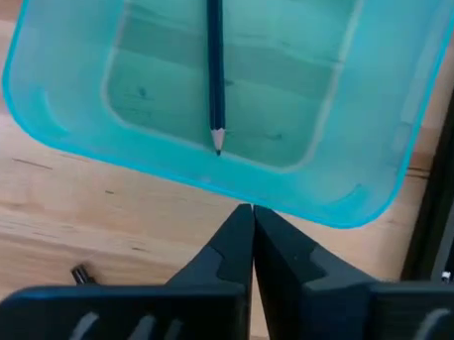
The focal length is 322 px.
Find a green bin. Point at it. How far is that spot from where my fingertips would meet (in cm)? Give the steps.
Where the fingertips would meet: pixel (256, 216), depth ≈ 10.9 cm
Green bin: pixel (199, 82), depth ≈ 16.4 cm
Forward = object depth − fingertip depth = 16.4 − 10.9 = 5.5 cm
Right of the fingertips ≈ -2.4 cm
Down from the fingertips ≈ -5.9 cm
Straight-line distance = √(forward² + right² + down²) = √(5.5² + (-2.4)² + (-5.9)²) = 8.4 cm
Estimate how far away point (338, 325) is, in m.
0.044
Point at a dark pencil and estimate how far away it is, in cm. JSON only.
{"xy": [214, 64], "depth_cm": 16.3}
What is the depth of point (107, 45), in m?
0.158
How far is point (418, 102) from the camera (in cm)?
17.4
